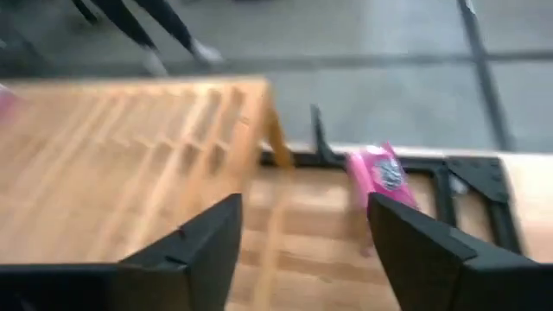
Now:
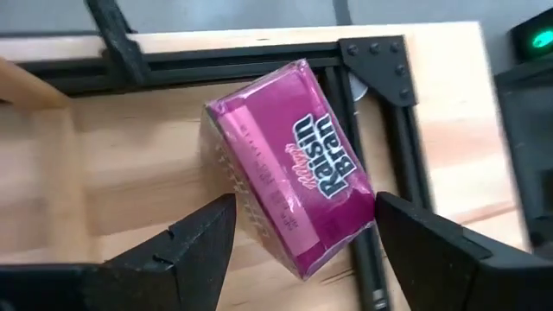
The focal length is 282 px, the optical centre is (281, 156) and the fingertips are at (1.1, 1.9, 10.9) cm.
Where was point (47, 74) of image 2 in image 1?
[293, 155]
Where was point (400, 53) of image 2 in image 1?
[497, 167]
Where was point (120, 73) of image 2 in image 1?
[320, 159]
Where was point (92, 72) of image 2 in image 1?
[309, 157]
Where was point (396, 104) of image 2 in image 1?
[492, 199]
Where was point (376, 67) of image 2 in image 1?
[476, 174]
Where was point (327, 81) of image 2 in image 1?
[435, 178]
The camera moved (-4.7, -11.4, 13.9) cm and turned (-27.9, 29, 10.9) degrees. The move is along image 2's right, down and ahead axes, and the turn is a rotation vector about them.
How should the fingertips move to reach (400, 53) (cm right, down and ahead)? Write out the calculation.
In image 1: (497, 167)
Lens distortion: small
Without the rotation = (497, 167) rotated by (27.9, -29, -10.9) degrees = (320, 6)
Shift in x = 320 − 400 = -80 px
Pixels from centre = 320 − 281 = 39 px
Depth = (focal length × move right − pixels from centre × move ahead) ÷ shift = (282 × (-4.7) − 39 × 13.9) ÷ (-80) = (-1325.4 − 542.1) ÷ (-80) = -1867.5 ÷ (-80) = 23.3 cm
Right of the camera ≈ 9.9 cm
Down from the camera ≈ -8.7 cm
Offset = (right, down, depth) − fingertips = (9.9, -8.7, 23.3) − (1.1, 1.9, 10.9) = (8.8, -10.6, 12.4) cm
Between the fingers? no
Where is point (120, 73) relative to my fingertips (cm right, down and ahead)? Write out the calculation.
In image 1: (320, 159)
Lens distortion: small
Without the rotation = (320, 159) rotated by (27.9, -29, -10.9) degrees = (149, 9)
Shift in y = 9 − 73 = -64 px
Pixels from centre = 9 − 156 = -147 px
Depth = (focal length × move down − pixels from centre × move ahead) ÷ shift = (282 × (-11.4) − (-147) × 13.9) ÷ (-64) = (-3214.8 − (-2043.3)) ÷ (-64) = -1171.5 ÷ (-64) = 18.3 cm
Right of the camera ≈ -10.6 cm
Down from the camera ≈ -5.4 cm
Offset = (right, down, depth) − fingertips = (-10.6, -5.4, 18.3) − (1.1, 1.9, 10.9) = (-11.7, -7.3, 7.4) cm
Between the fingers? no
